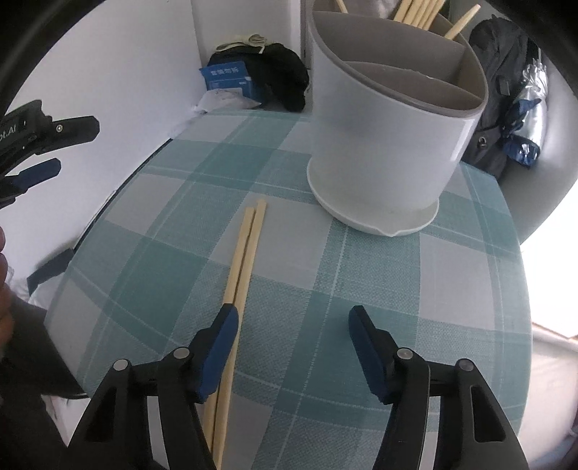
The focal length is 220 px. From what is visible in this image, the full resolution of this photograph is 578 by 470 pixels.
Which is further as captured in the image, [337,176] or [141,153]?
[141,153]

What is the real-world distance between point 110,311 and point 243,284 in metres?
0.113

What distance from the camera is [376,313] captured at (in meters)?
0.127

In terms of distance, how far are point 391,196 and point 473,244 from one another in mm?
107

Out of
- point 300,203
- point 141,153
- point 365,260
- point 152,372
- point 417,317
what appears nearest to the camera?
point 152,372

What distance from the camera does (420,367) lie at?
64mm

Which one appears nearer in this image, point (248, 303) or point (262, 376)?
point (262, 376)

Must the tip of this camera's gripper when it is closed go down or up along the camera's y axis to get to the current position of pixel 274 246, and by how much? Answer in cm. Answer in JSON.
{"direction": "up", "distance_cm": 3.9}

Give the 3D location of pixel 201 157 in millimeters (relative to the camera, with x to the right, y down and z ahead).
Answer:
(-102, -101, 214)

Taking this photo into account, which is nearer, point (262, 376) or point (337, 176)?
point (262, 376)

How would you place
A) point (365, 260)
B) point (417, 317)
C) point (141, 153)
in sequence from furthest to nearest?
point (141, 153), point (365, 260), point (417, 317)

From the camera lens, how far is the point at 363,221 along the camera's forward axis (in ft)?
0.492

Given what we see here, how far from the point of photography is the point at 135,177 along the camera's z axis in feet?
0.661

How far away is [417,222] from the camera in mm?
143

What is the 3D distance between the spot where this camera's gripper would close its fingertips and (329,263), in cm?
3.9

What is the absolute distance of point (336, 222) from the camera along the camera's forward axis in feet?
0.541

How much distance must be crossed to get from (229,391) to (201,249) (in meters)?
0.099

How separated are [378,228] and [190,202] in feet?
0.508

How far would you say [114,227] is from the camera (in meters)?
0.164

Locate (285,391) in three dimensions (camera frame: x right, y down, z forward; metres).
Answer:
(-0.005, 0.076, 0.104)

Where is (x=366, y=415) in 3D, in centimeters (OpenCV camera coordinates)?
(3.9, 9.2, 9.4)

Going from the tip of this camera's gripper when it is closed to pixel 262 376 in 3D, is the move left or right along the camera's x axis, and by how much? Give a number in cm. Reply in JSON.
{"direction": "left", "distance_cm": 1.9}

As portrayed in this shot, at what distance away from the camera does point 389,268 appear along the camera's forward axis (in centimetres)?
14.4

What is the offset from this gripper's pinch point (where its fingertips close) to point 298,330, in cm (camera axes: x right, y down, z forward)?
(0.1, 0.9, -0.6)

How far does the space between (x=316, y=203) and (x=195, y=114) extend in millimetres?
1199

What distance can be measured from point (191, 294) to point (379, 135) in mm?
146

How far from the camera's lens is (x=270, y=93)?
42.68 inches
